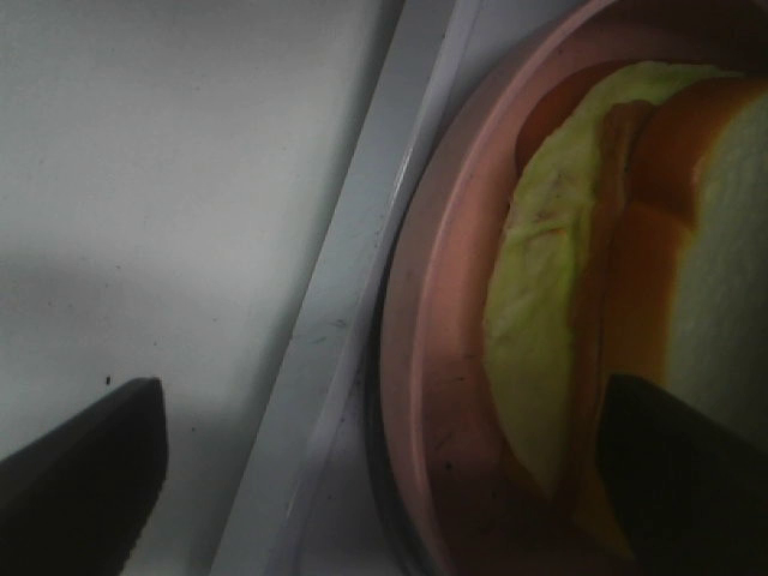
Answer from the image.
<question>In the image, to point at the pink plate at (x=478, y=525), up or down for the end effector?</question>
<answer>Down</answer>
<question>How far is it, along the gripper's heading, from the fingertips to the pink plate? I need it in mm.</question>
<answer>50 millimeters</answer>
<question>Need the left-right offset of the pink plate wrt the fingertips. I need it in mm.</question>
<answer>31 millimeters right</answer>
